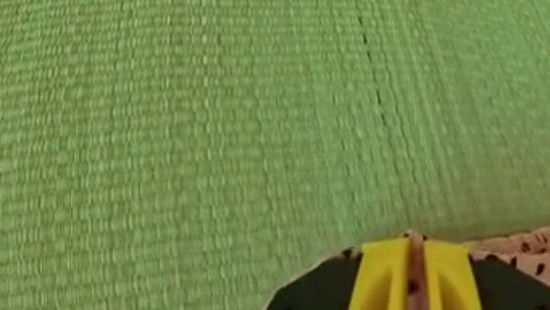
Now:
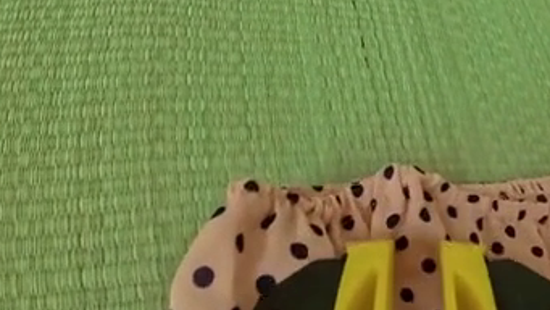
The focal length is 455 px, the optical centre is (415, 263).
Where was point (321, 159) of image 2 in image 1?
[341, 227]
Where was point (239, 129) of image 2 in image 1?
[260, 203]
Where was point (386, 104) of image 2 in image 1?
[403, 161]
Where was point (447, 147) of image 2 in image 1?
[466, 202]
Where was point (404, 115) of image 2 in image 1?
[421, 171]
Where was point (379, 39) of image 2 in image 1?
[395, 91]
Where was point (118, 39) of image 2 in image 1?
[138, 117]
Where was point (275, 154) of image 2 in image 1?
[295, 225]
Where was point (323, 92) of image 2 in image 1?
[340, 156]
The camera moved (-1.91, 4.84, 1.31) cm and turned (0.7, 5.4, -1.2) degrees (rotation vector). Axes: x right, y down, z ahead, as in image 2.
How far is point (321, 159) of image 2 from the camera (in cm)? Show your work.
Same point in image 1: (341, 227)
Lens distortion: small
Without the rotation = (341, 227) rotated by (-0.7, -5.4, 1.2) degrees = (297, 230)
Shift in y = 230 − 159 = 71 px
Pixels from centre = 230 − 263 = -33 px
Depth = (focal length × move down − pixels from centre × move ahead) / shift = (455 × 4.84 − (-33) × 1.31) / 71 = (2202.2 − (-43.23)) / 71 = 2245.43 / 71 = 31.6 cm
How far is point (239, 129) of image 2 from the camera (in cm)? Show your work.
Same point in image 1: (260, 203)
Lens distortion: too large to triangulate
Depth by eye ≈ 28.4 cm
